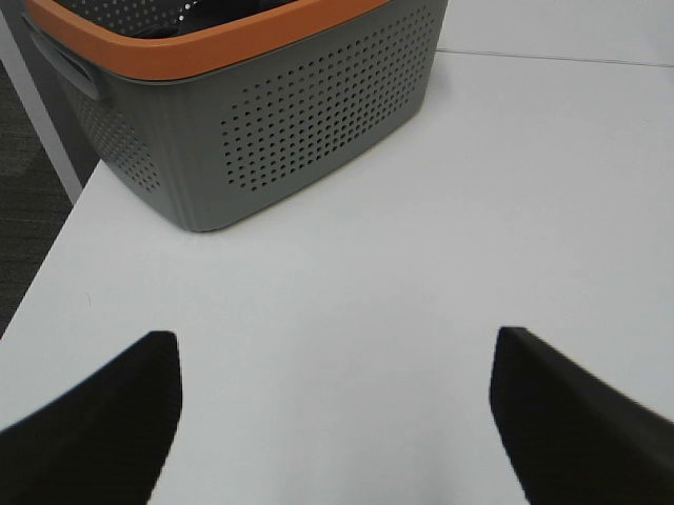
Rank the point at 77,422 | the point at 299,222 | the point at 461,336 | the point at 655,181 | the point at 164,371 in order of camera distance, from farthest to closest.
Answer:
the point at 655,181 > the point at 299,222 > the point at 461,336 > the point at 164,371 > the point at 77,422

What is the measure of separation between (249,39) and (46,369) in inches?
10.90

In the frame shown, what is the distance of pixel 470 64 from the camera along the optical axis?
2.251 feet

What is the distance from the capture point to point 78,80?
393mm

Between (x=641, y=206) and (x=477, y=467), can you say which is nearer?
(x=477, y=467)

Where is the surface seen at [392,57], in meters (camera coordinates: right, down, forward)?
(0.053, -0.160, 0.485)

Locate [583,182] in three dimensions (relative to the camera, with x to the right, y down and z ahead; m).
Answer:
(0.255, -0.048, 0.537)

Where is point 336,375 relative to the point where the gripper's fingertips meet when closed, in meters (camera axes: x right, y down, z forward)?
(0.001, 0.076, 0.265)

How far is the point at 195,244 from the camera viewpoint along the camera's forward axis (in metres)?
0.466

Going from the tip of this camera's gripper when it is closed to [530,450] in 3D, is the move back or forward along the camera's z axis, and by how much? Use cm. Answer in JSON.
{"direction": "back", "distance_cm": 1.8}

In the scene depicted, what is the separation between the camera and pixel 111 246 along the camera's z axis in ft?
1.512

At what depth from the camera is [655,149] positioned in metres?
0.577

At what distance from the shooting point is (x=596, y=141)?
584mm

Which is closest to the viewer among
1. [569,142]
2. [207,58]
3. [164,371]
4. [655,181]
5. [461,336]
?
[164,371]

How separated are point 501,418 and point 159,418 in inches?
2.87

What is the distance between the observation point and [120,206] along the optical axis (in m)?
0.493

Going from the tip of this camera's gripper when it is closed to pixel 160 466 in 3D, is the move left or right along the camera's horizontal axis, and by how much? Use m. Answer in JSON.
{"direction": "left", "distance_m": 0.036}

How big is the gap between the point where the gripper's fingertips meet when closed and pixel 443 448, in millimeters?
269

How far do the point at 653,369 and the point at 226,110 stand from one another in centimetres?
37.4

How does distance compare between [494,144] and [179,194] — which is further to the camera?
[494,144]

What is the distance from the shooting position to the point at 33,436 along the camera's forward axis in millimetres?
75

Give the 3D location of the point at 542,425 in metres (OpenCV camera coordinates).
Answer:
(0.038, 0.036, 0.097)

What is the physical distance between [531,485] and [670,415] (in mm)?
347

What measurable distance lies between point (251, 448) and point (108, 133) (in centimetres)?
28.0

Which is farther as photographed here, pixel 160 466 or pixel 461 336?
pixel 461 336

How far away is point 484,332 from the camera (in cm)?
41.4

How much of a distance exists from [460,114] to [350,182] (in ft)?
0.591
